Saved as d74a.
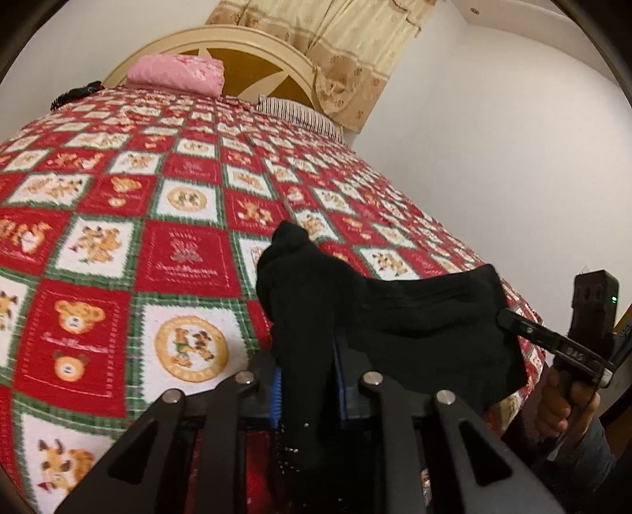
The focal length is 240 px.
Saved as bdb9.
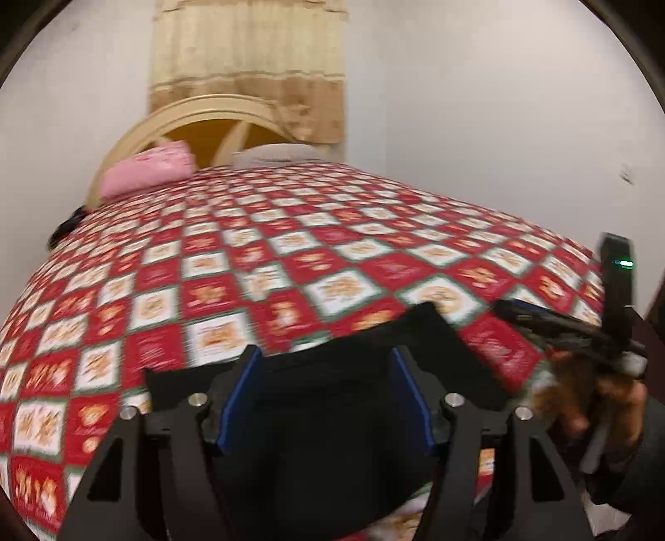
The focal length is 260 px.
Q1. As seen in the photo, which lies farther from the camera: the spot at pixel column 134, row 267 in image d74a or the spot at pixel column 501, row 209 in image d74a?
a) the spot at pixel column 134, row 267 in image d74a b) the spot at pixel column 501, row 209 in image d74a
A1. b)

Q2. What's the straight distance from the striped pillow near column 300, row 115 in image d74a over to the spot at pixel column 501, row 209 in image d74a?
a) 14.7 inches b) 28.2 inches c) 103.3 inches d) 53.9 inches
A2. d)

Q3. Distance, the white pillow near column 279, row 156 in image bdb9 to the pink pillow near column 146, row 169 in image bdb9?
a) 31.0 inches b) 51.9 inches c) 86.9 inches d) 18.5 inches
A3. a)

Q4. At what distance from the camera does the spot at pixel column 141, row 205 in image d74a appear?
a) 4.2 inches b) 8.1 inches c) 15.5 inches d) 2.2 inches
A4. b)

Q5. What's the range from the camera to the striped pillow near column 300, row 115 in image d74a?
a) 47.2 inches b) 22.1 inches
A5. a)

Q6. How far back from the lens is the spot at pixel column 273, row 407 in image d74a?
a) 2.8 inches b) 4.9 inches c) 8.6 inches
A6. a)

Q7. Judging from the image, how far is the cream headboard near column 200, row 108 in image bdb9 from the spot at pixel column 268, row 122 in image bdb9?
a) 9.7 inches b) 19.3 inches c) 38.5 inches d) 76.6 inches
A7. b)

